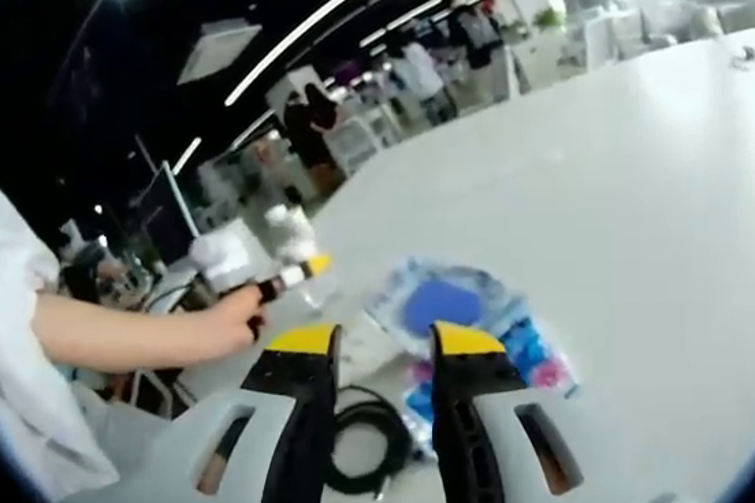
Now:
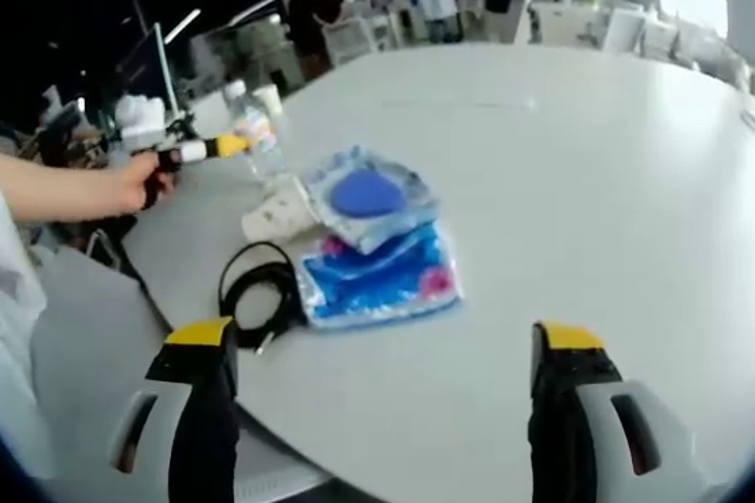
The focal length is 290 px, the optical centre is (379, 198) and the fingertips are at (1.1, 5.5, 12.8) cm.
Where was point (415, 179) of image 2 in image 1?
[485, 278]
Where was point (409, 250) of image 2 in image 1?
[512, 357]
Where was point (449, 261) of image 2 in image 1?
[557, 356]
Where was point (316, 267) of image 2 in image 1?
[418, 401]
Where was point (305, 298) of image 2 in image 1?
[417, 435]
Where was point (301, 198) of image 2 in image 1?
[375, 331]
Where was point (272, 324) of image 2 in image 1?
[386, 467]
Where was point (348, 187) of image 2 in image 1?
[418, 305]
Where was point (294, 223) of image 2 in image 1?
[377, 360]
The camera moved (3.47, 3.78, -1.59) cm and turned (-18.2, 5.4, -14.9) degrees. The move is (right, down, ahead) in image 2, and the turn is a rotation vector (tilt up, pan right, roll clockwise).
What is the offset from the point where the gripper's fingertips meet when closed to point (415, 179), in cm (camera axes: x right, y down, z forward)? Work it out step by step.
Same point in image 1: (485, 278)
Lens distortion: too large to triangulate
Depth ≈ 35.6 cm
Right of the camera = (x - centre x) × depth / focal length = (415 - 379) × 35.6 / 290 = 4.4 cm
Down from the camera = (y - centre y) × depth / focal length = (179 - 198) × 35.6 / 290 = -2.3 cm
From the fingertips = (right, down, depth) - fingertips = (4.4, -2.3, 35.6) - (1.1, 5.5, 12.8) = (3.3, -7.8, 22.8) cm
Is that point where the fingertips would close? no
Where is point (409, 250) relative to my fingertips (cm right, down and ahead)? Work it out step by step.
Same point in image 1: (512, 357)
Lens distortion: too large to triangulate
Depth ≈ 24.6 cm
Right of the camera = (x - centre x) × depth / focal length = (409 - 379) × 24.6 / 290 = 2.5 cm
Down from the camera = (y - centre y) × depth / focal length = (250 - 198) × 24.6 / 290 = 4.4 cm
From the fingertips = (right, down, depth) - fingertips = (2.5, 4.4, 24.6) - (1.1, 5.5, 12.8) = (1.4, -1.1, 11.8) cm
Is that point where the fingertips would close? no
